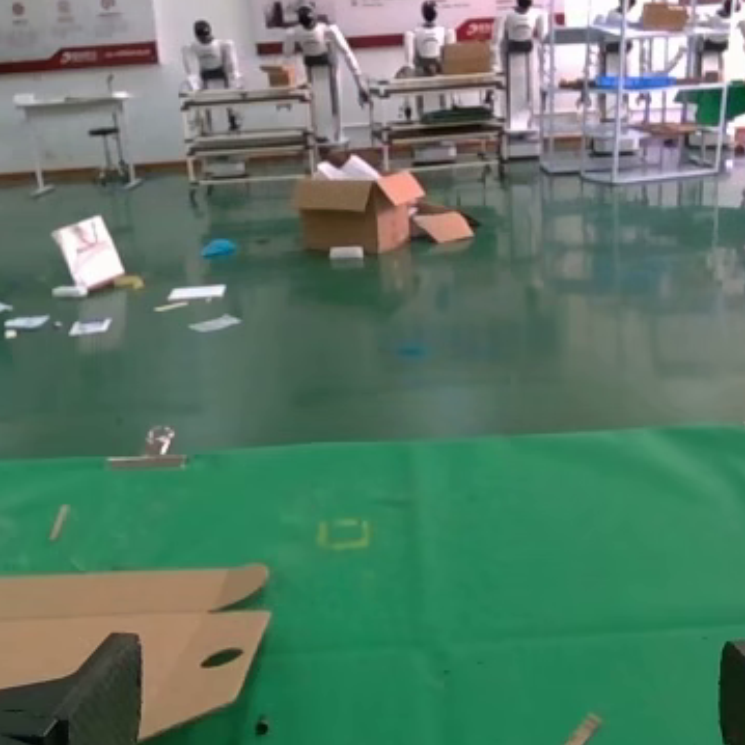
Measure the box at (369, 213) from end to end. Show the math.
Actual size ≈ 59.0 cm
Endpoints: (302, 218), (408, 211)
Apparent size = sqrt((408 - 302)^2 + (218 - 211)^2) = 106 px
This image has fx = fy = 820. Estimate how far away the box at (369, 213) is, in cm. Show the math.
Distance = focal length * actual size / apparent size = 820 * 59.0 / 106 = 456.4 cm
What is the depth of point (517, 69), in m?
6.871
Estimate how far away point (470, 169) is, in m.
7.284
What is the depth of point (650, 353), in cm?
322.7
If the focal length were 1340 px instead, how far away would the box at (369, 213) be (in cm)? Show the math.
Distance = focal length * actual size / apparent size = 1340 * 59.0 / 106 = 745.8 cm
